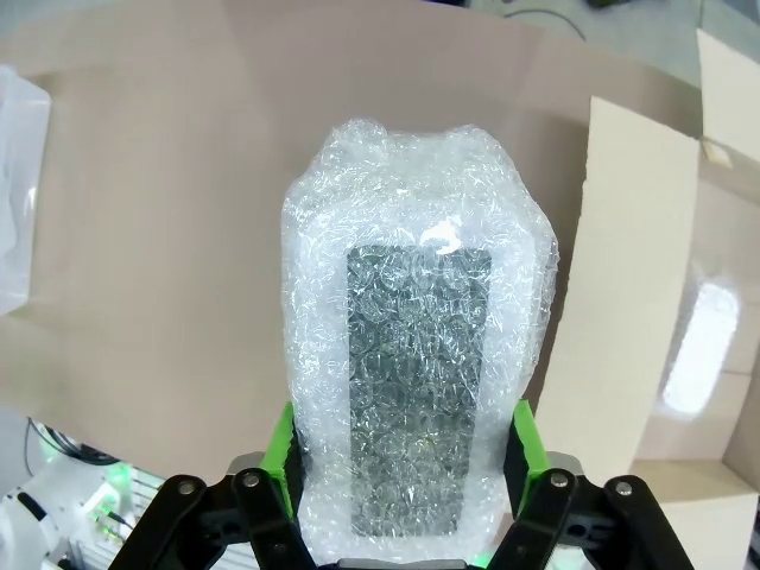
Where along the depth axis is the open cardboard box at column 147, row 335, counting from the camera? 445 millimeters
